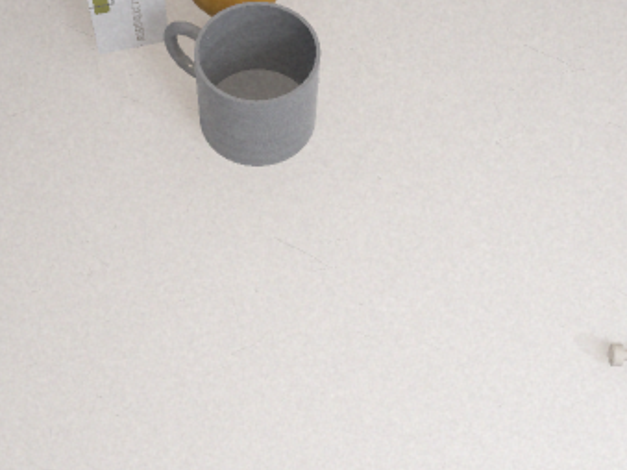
The distance between the lens and the mug at pixel column 252, row 69 is 88 cm.
The segment joining the spot at column 176, row 10 and the spot at column 254, row 102 has a length of 18 cm.
The camera sees the spot at column 209, row 95 at a depth of 79 cm.
Measured from the camera, the spot at column 270, row 89 is 87 cm away.
